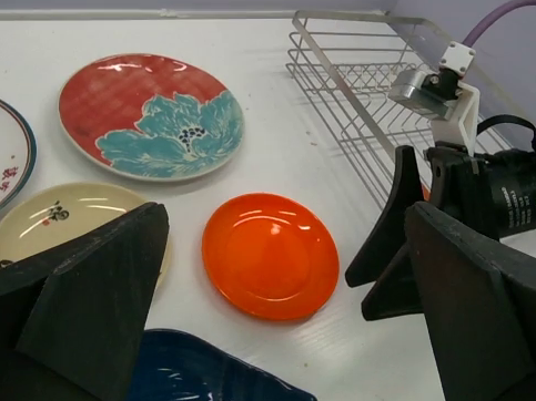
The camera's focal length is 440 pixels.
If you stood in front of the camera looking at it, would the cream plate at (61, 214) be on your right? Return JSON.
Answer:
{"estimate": "yes"}
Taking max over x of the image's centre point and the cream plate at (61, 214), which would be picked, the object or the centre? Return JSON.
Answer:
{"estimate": "the centre"}
